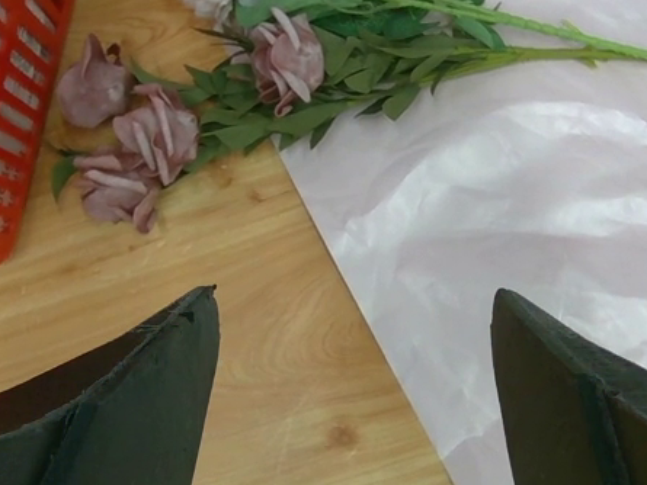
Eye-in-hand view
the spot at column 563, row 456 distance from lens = 3.8 inches
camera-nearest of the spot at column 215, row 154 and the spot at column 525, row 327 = The spot at column 525, row 327
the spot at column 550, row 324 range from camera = 4.6 inches
